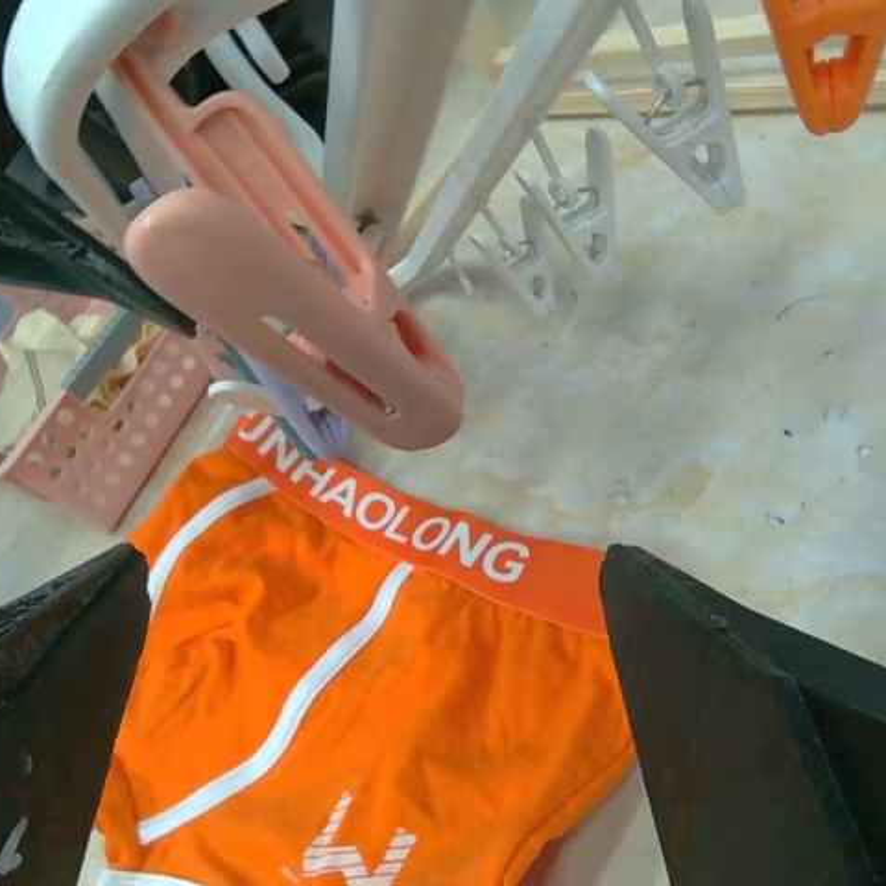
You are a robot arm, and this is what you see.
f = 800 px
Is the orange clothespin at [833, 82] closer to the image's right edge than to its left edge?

yes

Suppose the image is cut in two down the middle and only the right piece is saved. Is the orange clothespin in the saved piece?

yes

